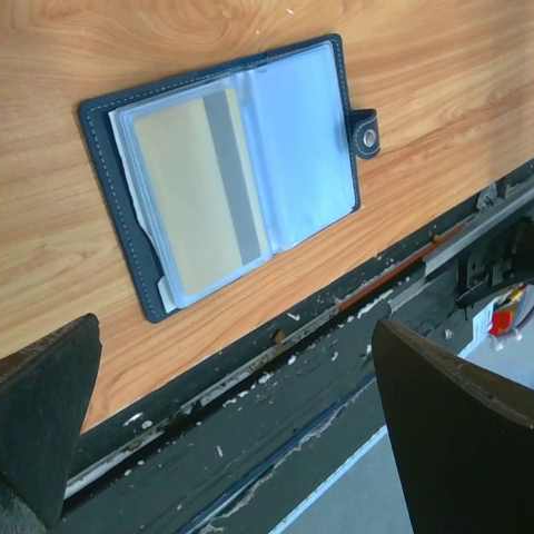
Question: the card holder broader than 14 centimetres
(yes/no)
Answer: no

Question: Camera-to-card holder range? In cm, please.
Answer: 22.4

